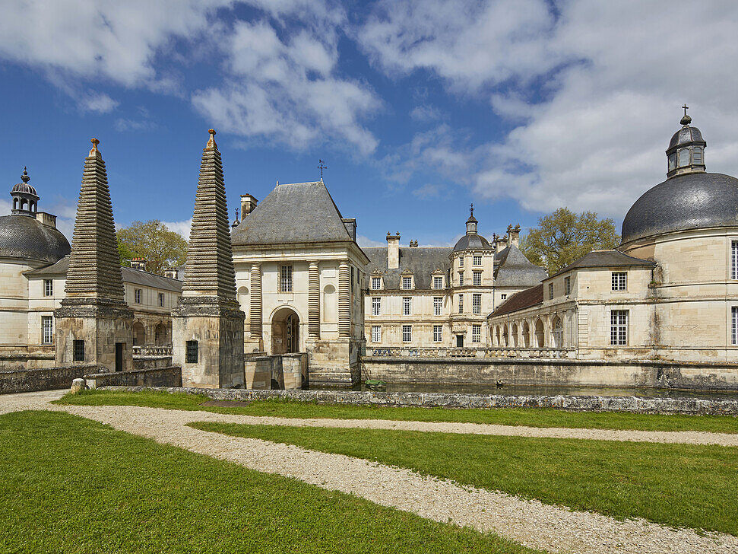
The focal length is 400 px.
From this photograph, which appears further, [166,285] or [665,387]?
[166,285]

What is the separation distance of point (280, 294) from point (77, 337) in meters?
9.43

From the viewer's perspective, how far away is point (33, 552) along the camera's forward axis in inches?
127

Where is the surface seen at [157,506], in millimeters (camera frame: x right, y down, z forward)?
(-2100, 2278, 4025)

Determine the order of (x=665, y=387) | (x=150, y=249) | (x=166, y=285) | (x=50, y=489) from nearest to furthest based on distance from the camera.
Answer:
(x=50, y=489) < (x=665, y=387) < (x=166, y=285) < (x=150, y=249)

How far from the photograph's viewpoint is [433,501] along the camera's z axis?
14.7ft

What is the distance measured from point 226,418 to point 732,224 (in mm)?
23662

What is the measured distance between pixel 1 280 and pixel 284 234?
1904cm

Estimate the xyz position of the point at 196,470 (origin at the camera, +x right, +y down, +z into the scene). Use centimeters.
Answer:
(-218, 245, 512)

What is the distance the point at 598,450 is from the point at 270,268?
1753cm

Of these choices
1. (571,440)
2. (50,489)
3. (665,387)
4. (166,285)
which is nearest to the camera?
(50,489)

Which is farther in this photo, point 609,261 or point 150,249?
point 150,249

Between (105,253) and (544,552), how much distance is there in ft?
49.7

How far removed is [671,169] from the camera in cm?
2342

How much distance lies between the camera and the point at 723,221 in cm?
1942

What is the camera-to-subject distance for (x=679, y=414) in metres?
9.73

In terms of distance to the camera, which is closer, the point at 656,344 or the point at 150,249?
the point at 656,344

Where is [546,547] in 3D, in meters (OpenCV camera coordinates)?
(1.58, 2.40, 3.59)

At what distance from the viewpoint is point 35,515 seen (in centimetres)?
377

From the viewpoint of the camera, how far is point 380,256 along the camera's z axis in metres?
40.0

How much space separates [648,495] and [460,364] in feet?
57.5

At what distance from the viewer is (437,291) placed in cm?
3697

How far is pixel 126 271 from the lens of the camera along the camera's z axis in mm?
29425
